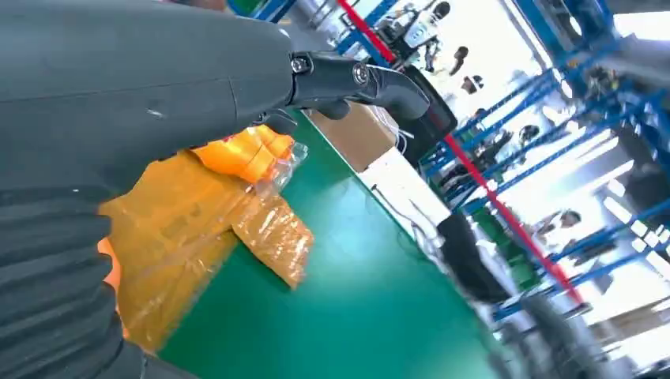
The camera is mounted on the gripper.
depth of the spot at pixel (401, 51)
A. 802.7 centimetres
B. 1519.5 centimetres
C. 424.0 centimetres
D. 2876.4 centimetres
C
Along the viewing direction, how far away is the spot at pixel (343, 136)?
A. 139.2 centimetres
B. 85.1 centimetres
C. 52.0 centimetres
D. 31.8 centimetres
B
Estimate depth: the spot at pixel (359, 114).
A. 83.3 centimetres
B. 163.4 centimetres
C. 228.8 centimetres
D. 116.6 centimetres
A
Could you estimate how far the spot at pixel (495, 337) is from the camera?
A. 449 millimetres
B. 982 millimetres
B
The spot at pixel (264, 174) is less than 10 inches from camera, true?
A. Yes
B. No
B
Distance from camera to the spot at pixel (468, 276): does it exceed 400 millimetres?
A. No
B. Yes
B
